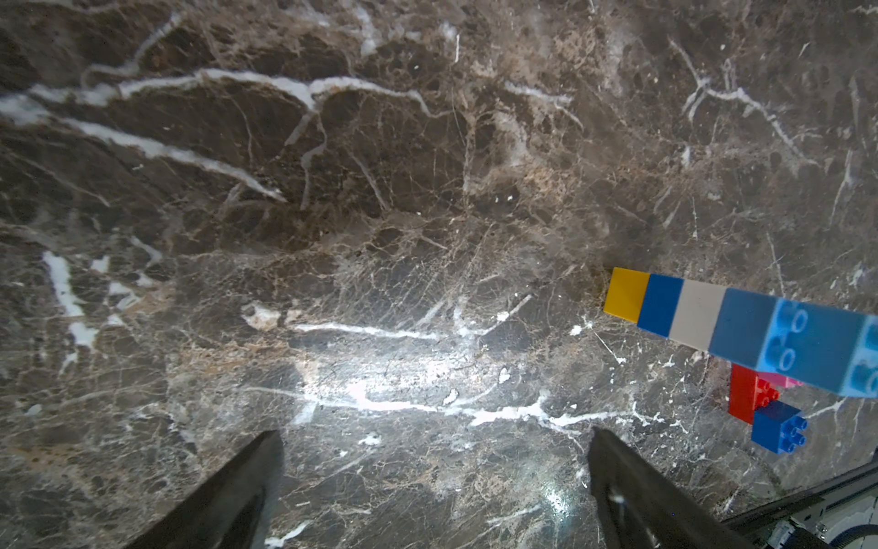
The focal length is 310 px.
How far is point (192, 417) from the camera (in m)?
0.15
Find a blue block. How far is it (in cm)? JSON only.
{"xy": [663, 288], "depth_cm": 17.6}
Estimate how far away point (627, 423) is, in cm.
25.9
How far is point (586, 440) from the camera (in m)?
0.24
